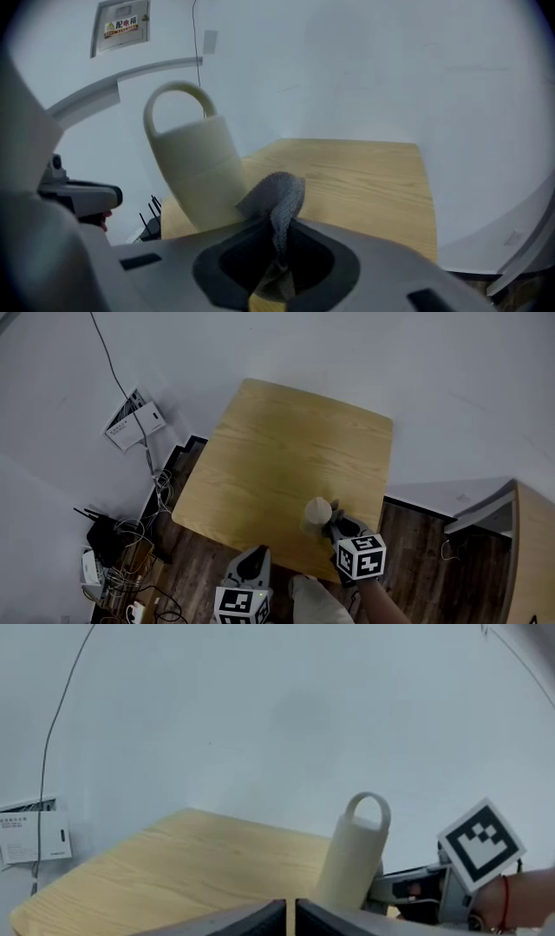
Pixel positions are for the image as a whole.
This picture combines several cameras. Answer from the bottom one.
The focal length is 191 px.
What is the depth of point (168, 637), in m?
0.534
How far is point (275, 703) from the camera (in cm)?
61.3
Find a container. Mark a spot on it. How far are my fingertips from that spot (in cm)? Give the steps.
Where the fingertips would meet: pixel (300, 889), depth ≈ 11.0 cm
Container: pixel (355, 859), depth ≈ 18.4 cm
Forward = object depth - fingertip depth = 18.4 - 11.0 = 7.4 cm
Right of the fingertips ≈ 6.1 cm
Down from the fingertips ≈ 0.7 cm
Straight-line distance = √(forward² + right² + down²) = √(7.4² + 6.1² + 0.7²) = 9.6 cm
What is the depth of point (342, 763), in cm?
66.1
